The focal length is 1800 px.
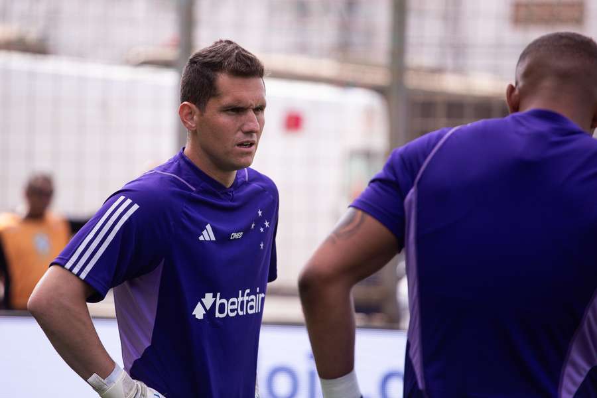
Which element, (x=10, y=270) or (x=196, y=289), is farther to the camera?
(x=10, y=270)

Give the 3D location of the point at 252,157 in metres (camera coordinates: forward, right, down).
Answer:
(5.92, -0.15, -0.14)

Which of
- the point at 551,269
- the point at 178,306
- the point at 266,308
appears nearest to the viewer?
the point at 551,269

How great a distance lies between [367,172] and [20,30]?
10.2ft

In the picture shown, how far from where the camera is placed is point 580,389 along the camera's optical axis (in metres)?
4.62

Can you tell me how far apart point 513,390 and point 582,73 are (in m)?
0.86

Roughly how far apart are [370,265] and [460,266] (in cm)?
28

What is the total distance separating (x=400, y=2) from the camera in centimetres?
1265

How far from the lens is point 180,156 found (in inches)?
238

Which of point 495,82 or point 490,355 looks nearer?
point 490,355

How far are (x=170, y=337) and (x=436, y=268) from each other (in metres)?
1.32

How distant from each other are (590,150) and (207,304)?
1.61 metres

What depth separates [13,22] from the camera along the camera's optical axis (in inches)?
575

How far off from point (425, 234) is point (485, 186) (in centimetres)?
20

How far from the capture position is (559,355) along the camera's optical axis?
4.52 m

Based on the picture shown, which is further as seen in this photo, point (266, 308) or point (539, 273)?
point (266, 308)

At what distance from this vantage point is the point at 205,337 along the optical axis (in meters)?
5.62

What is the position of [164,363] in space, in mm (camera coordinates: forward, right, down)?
(5586, -417, 512)

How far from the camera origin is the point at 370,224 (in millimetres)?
4645

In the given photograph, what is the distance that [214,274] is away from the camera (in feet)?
18.7

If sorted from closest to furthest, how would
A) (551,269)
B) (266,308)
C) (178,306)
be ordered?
(551,269) < (178,306) < (266,308)

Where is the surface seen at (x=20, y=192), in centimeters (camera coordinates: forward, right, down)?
(1552, -240, -6)

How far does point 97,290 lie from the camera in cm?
537
